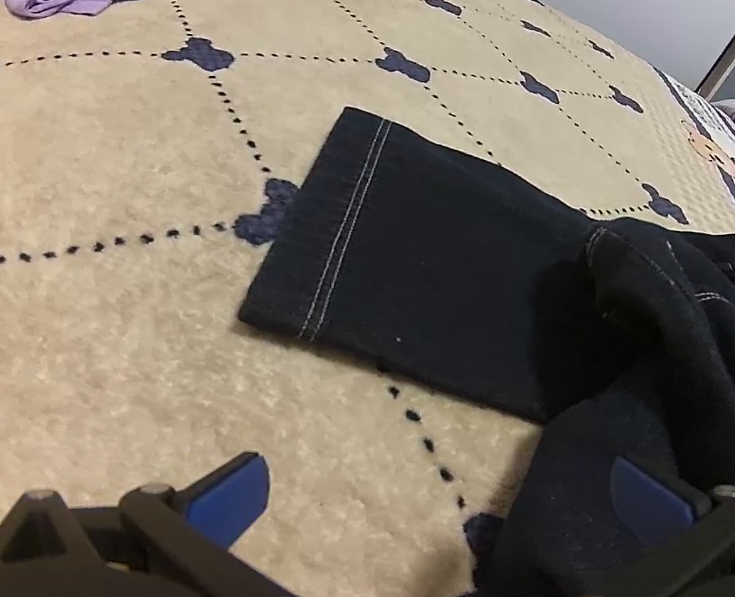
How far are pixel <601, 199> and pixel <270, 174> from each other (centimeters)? 30.0 centimeters
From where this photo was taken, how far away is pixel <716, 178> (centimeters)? 63.5 centimeters
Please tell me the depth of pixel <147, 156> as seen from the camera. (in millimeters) 289 millimeters
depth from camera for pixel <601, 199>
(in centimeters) 44.4 centimeters
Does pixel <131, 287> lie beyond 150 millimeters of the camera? Yes
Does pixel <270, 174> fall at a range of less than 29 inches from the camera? Yes
